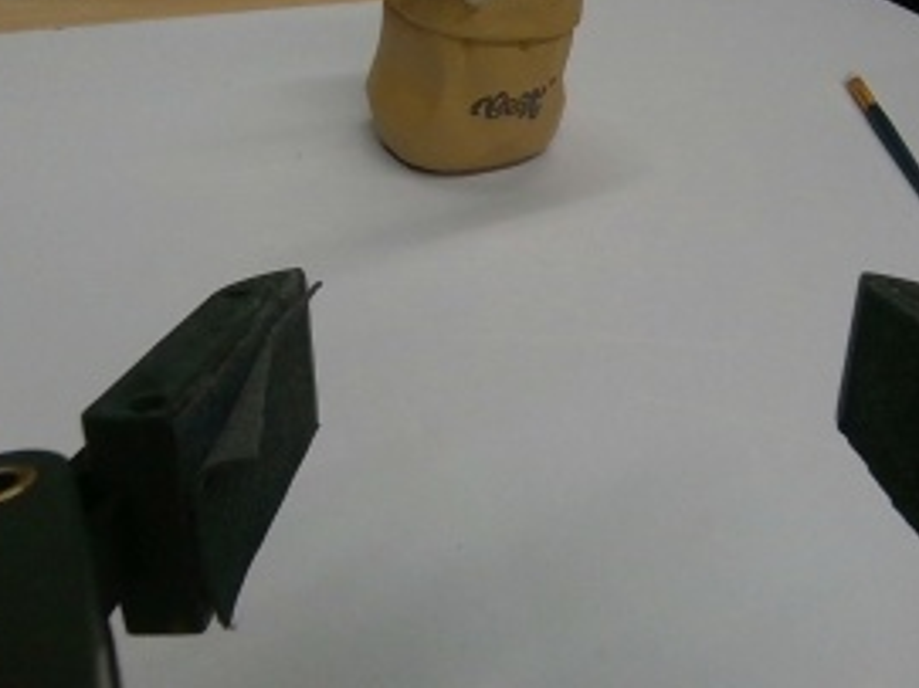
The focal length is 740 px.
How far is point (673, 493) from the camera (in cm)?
20.7
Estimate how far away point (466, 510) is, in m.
0.192
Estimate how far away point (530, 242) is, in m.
0.284
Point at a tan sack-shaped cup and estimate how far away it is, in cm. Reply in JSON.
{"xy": [473, 52], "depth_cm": 27.4}
